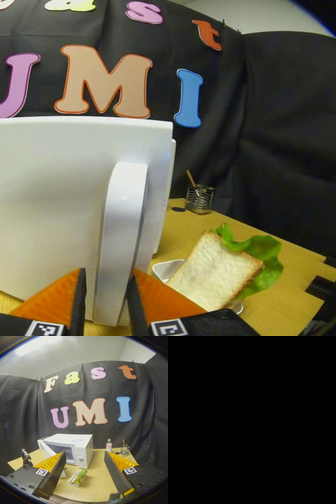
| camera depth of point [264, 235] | 0.195 m |
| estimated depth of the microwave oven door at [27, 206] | 0.110 m |
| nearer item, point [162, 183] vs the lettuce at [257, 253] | point [162, 183] |
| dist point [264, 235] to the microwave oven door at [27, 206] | 0.232 m |
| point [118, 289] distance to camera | 0.101 m |
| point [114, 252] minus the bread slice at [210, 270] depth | -0.108 m |
